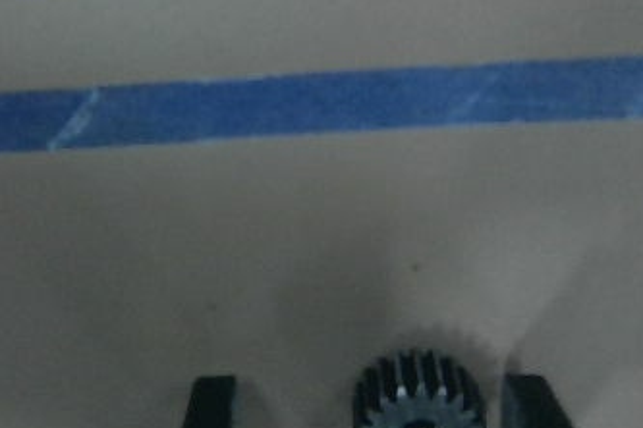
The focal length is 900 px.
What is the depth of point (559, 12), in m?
0.134
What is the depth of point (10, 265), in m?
0.150
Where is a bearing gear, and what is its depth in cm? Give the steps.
Pixel: (421, 425)
Endpoints: (352, 421), (485, 421)
Size in pixels = 485 − 352 = 133 px
True size ≈ 2.2 cm
Distance = focal length × true size / size in pixels = 900 × 2.2 / 133 = 14.9 cm
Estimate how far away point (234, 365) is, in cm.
15.4
